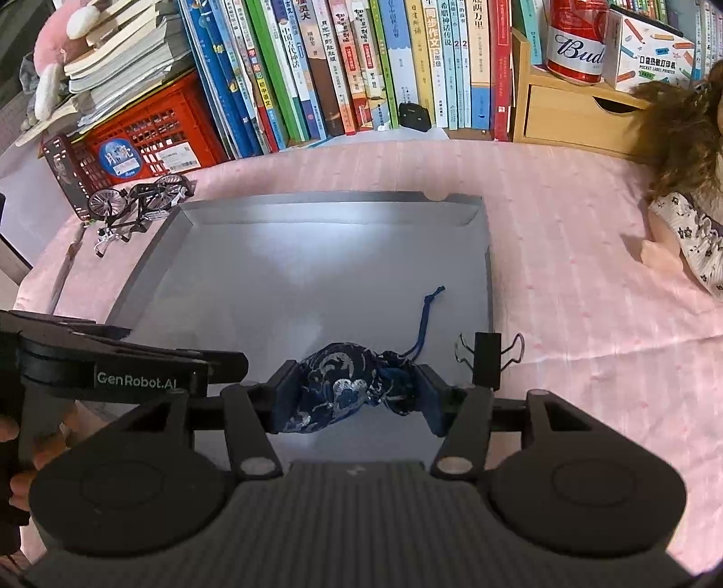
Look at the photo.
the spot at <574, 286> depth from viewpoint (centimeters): 21.9
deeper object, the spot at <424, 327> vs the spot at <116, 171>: spot at <116, 171>
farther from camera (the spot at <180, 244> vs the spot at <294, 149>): spot at <294, 149>
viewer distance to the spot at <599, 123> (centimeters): 27.6
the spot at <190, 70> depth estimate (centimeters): 30.1
